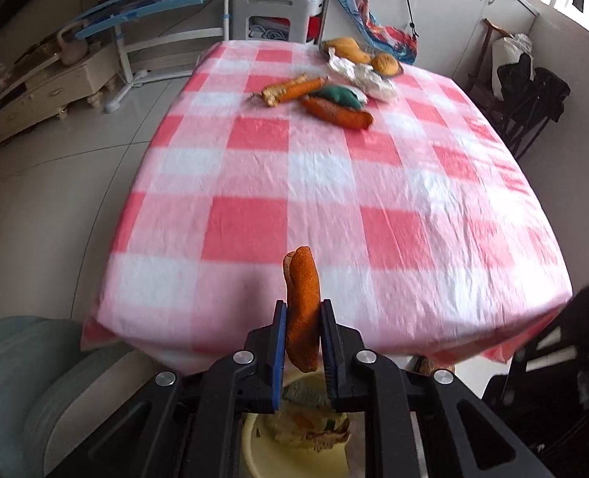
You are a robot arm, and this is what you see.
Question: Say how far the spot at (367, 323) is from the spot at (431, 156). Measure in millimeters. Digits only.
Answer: 205

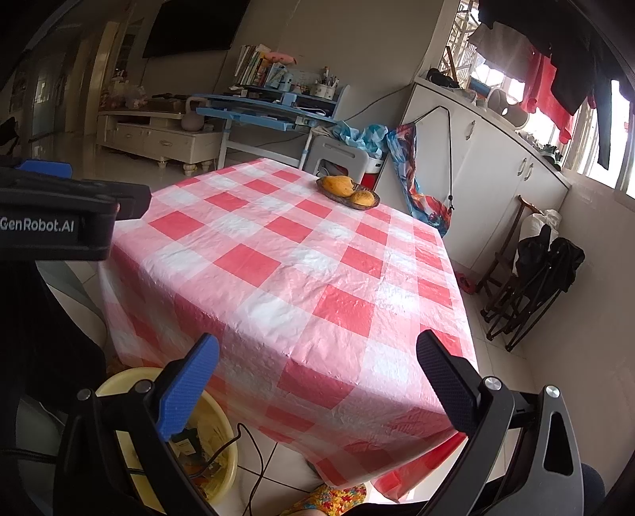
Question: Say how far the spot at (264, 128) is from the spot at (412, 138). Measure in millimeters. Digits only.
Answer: 985

